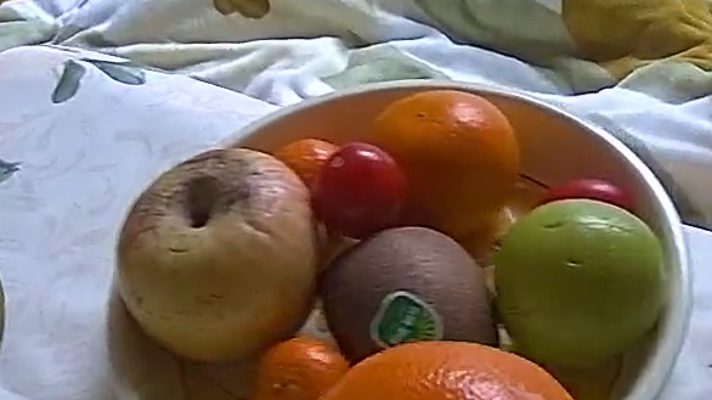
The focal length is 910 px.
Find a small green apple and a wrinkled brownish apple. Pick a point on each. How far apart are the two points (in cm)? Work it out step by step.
Small green apple: at (583, 279), depth: about 27.1 cm
Wrinkled brownish apple: at (219, 266), depth: about 27.3 cm
Offset in the image plane: about 11.1 cm
Depth offset = 27.3 - 27.1 = 0.2 cm
Straight-line distance = sqrt(offset in the image plane^2 + depth offset^2) = sqrt(11.1^2 + 0.2^2) = 11.1 cm
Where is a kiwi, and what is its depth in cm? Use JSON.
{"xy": [413, 291], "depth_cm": 27.8}
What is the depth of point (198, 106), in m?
0.437
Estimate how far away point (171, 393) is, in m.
0.291
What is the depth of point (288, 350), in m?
0.277
